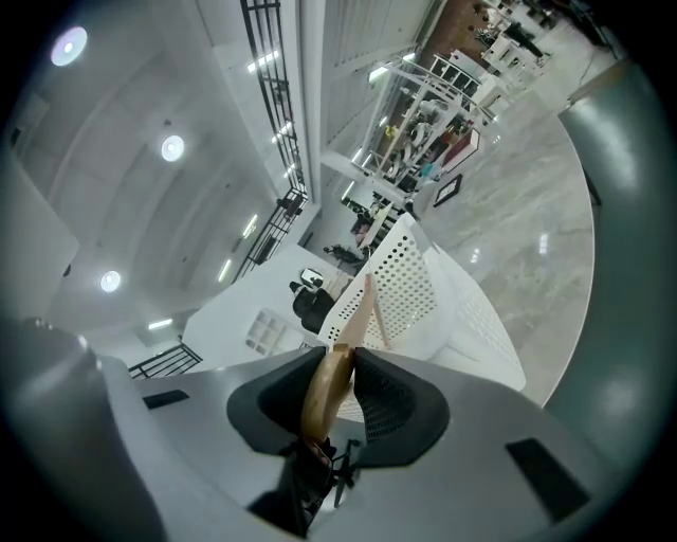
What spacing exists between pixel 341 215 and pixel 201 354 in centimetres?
661.4

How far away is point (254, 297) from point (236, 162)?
493.4 cm

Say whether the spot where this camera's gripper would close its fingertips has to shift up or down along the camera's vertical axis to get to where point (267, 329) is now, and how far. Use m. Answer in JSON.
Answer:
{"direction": "down", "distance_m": 1.312}

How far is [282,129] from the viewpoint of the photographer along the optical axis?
3003mm

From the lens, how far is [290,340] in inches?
134.17

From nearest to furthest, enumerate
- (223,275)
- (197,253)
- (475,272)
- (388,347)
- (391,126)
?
(475,272) < (388,347) < (391,126) < (197,253) < (223,275)

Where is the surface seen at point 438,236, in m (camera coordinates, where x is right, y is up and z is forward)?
(0.363, 0.125, 0.529)

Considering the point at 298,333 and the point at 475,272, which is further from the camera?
the point at 298,333

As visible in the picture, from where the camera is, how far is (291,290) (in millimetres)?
3588

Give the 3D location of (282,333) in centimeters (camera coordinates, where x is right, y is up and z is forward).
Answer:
(-129.8, -145.1, 341.6)

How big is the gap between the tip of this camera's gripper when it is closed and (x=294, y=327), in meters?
3.721

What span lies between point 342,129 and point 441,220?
4528 millimetres

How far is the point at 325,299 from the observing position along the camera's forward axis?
161.6 centimetres

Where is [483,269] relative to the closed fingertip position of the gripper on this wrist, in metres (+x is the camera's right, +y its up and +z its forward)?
(0.317, 0.056, 0.169)

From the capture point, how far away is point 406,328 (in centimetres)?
38.5

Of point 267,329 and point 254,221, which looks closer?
point 267,329

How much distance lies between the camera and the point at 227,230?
5.909m

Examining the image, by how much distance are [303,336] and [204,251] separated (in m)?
5.340

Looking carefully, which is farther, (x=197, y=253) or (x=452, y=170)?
(x=197, y=253)

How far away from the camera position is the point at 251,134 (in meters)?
3.742

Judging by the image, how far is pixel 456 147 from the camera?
0.591 meters

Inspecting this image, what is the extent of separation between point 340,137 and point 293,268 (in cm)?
365.9

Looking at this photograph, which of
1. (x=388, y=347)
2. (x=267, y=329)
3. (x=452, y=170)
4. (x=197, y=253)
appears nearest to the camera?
(x=388, y=347)

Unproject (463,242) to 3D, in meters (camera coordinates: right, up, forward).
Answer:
(0.347, 0.078, 0.380)

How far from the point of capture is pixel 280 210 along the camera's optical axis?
5746 mm

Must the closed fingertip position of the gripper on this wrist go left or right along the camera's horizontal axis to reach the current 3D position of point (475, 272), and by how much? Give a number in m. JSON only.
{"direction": "right", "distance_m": 0.311}

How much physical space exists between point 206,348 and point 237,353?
38.26 inches
